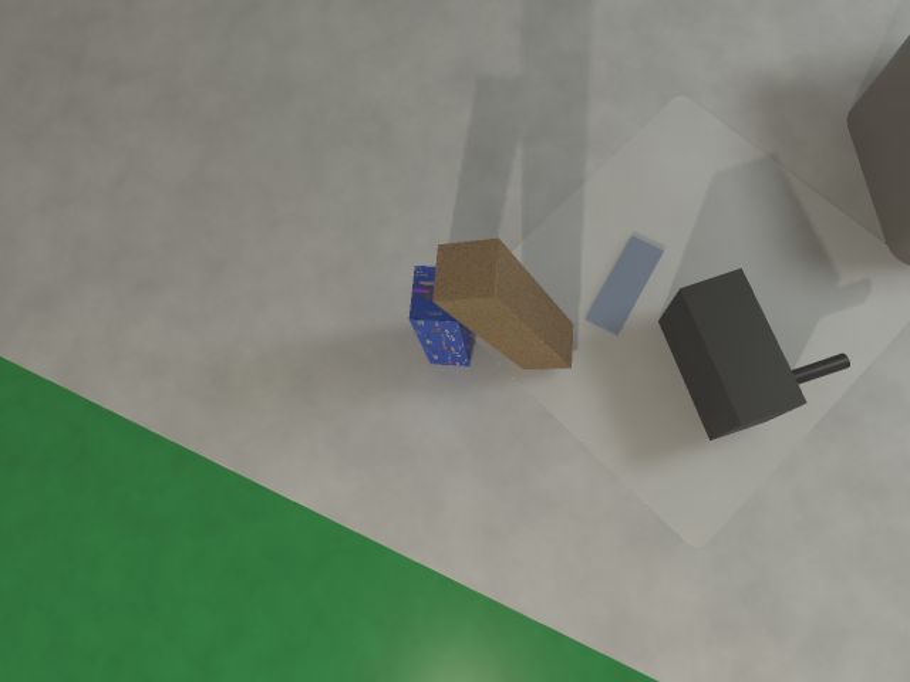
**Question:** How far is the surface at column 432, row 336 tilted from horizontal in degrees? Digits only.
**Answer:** 90

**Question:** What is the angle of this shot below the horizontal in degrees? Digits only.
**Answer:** 73

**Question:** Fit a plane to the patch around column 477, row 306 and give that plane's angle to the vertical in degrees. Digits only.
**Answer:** 0

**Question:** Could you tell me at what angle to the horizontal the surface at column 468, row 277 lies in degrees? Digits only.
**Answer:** 20

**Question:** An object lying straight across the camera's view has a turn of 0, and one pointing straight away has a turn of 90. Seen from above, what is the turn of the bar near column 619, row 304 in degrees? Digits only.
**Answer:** 59

